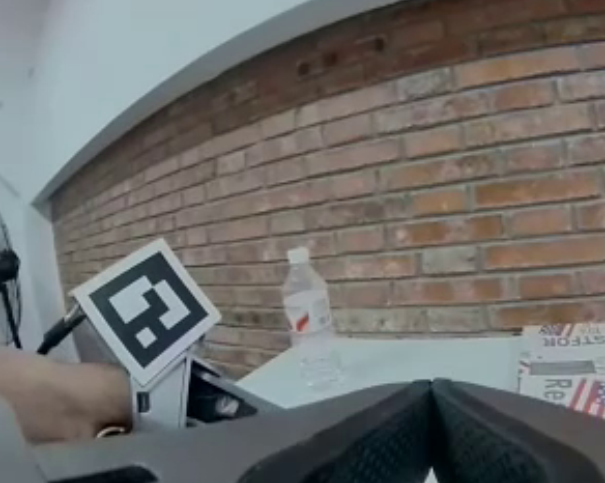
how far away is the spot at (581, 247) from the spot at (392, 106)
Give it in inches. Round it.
Approximately 18 inches
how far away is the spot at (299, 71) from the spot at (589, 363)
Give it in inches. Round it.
Approximately 32 inches
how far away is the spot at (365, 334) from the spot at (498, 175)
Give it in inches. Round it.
Approximately 17 inches
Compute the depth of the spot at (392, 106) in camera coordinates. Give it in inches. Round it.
Approximately 23 inches
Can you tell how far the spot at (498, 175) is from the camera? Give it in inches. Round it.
Approximately 18 inches
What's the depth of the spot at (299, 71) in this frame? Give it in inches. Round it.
Approximately 28 inches
